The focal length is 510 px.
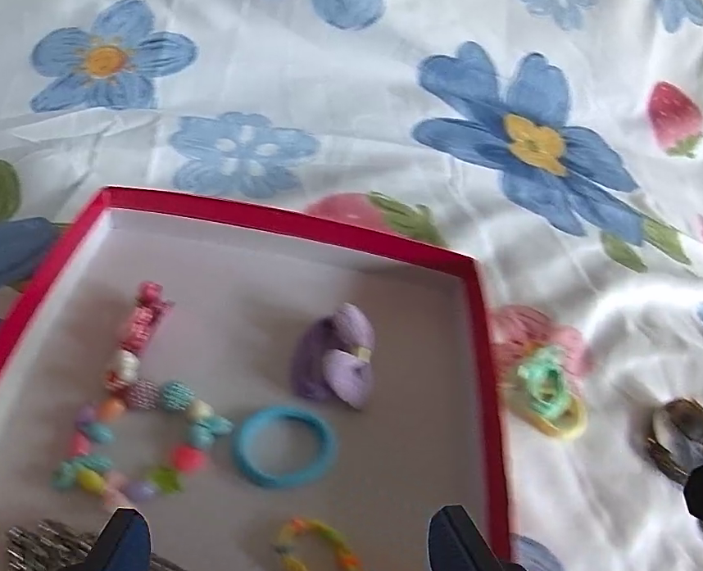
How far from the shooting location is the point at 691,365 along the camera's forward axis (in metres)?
0.32

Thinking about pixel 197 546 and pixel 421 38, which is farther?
pixel 421 38

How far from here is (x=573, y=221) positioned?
0.44m

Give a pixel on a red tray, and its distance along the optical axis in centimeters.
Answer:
[478,349], 23.9 centimeters

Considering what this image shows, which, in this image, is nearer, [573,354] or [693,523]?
[693,523]

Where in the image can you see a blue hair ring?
[285,447]

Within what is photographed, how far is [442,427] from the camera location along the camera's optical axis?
0.22m

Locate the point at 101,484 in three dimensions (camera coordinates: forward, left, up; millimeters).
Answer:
(156, 91, -70)

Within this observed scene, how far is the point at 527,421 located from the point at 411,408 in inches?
2.97

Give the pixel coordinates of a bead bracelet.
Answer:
(142, 447)

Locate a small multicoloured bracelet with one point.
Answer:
[319, 556]

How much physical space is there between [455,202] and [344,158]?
9.3cm

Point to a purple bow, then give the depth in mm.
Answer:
(338, 358), 215 mm

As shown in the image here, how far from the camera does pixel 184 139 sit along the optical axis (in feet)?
1.19

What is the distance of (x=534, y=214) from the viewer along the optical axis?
0.41 meters

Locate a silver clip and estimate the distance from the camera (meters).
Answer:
(52, 554), 0.133 meters

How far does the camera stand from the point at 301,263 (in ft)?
0.91

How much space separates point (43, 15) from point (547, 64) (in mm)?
524

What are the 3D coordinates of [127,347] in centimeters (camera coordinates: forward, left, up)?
(19.9, 9.5, -2.4)

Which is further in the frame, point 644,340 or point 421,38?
point 421,38

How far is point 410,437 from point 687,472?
194 mm

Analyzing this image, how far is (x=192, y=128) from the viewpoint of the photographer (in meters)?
0.37

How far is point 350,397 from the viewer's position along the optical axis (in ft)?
0.70
